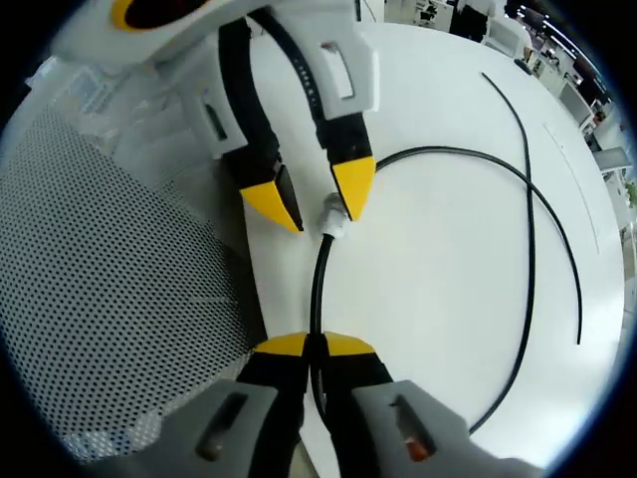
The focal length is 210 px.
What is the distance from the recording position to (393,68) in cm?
21.6

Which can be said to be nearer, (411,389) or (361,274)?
(411,389)

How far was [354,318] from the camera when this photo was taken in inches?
5.21

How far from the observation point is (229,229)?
6.67 inches

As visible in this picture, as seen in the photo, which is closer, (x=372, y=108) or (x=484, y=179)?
(x=372, y=108)

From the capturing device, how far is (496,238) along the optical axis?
0.137 metres

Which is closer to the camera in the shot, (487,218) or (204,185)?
(487,218)

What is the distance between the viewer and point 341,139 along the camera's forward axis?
3.46 inches

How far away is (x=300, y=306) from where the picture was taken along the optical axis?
0.137m

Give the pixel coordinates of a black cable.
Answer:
[317,280]

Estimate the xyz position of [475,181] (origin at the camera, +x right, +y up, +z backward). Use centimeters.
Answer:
(14.9, 5.7, -15.4)

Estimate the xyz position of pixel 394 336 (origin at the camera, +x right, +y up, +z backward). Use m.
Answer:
(0.051, -0.064, -0.126)

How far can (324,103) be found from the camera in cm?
7.4

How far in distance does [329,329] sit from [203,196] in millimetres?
162

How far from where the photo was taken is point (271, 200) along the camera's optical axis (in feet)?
0.360

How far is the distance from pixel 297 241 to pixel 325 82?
0.107 metres

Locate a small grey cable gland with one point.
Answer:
(333, 218)

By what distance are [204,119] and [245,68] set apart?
0.030m

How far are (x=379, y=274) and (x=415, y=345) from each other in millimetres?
58
